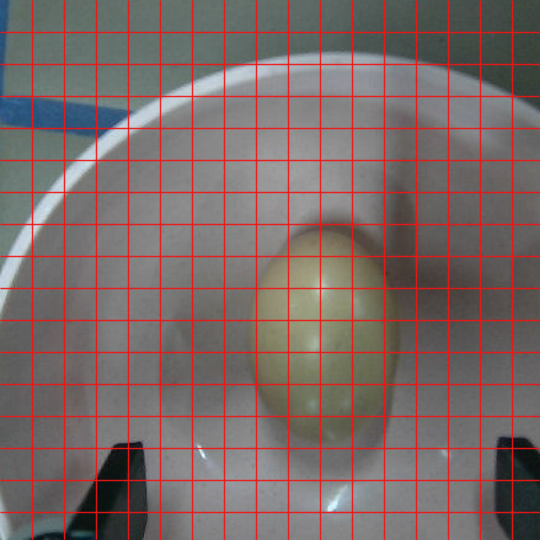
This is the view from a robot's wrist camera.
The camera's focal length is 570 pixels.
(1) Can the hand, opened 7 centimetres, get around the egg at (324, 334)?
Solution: Yep
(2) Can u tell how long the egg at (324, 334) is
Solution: Approximately 5.8 centimetres
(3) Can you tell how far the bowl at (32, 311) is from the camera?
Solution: Approximately 12.8 centimetres
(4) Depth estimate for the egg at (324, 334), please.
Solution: Approximately 15.1 centimetres
